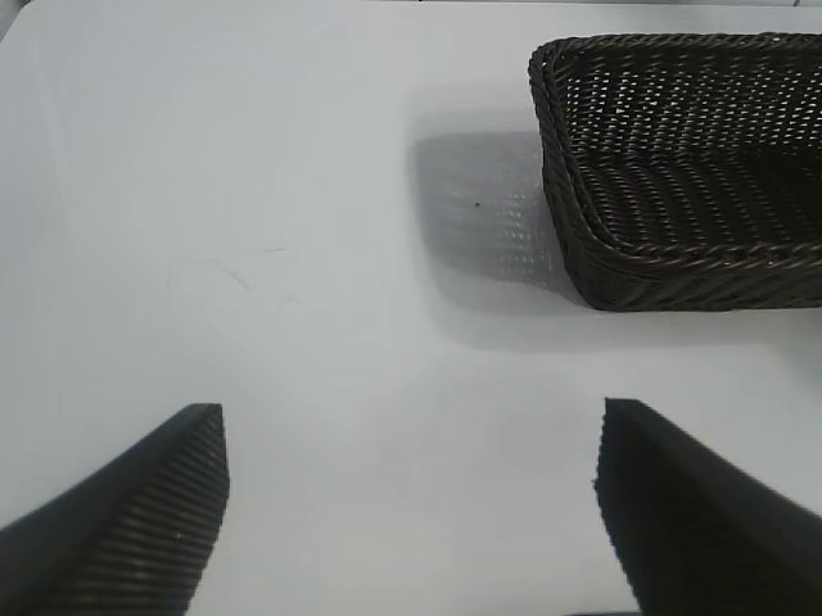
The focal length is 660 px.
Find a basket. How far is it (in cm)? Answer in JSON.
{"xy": [683, 137], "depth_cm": 50.3}
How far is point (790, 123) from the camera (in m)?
0.502
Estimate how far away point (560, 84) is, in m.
0.444
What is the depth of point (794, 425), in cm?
39.5
